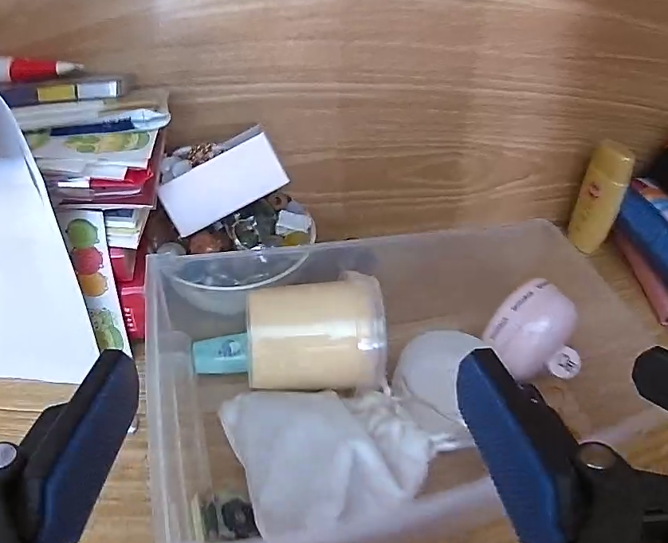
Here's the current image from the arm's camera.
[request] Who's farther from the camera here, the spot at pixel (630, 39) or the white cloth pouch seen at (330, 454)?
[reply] spot at pixel (630, 39)
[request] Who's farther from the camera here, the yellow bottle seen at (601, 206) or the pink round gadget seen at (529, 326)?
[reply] yellow bottle
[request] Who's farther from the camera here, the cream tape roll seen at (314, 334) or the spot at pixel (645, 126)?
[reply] spot at pixel (645, 126)
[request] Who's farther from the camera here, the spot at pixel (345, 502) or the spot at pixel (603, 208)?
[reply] spot at pixel (603, 208)
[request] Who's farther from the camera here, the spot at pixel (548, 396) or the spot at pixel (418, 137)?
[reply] spot at pixel (418, 137)
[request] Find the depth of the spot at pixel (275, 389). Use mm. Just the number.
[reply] 240
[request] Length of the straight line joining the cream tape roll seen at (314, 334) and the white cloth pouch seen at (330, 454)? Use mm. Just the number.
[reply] 63
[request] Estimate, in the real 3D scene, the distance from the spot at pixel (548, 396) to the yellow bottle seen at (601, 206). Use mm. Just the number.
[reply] 189
